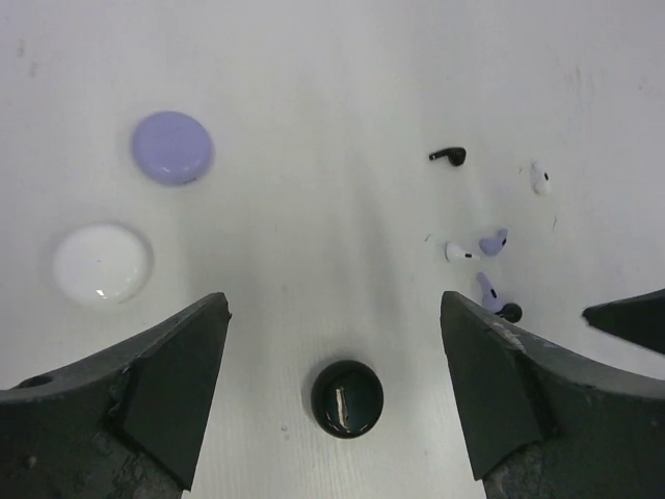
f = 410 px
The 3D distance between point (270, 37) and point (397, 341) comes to 0.257 metres.
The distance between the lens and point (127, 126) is 0.272 metres.
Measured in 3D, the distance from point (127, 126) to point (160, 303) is 0.122 metres.
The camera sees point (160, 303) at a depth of 0.253 metres.
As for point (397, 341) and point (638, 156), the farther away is point (638, 156).
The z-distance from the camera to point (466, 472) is 0.292 metres.
